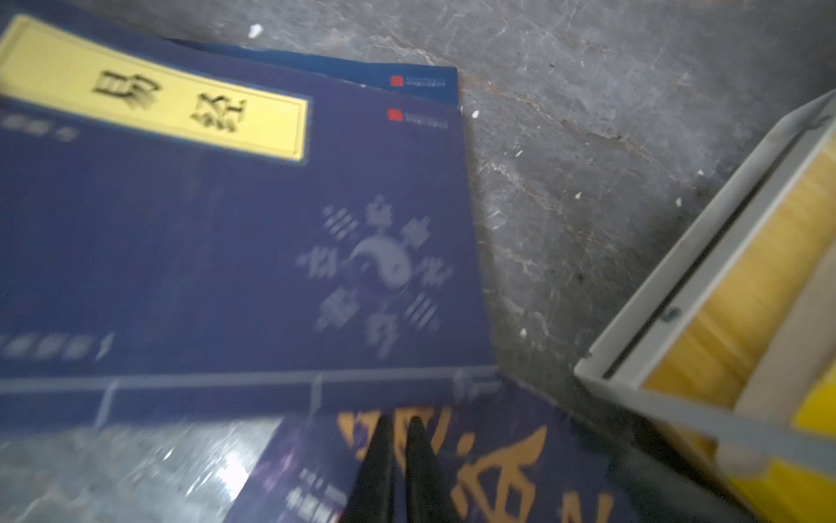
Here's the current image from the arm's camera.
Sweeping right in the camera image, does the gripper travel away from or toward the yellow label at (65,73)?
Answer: away from
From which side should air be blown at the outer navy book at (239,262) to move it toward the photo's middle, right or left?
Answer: left
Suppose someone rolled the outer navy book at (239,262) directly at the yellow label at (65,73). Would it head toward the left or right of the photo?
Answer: left
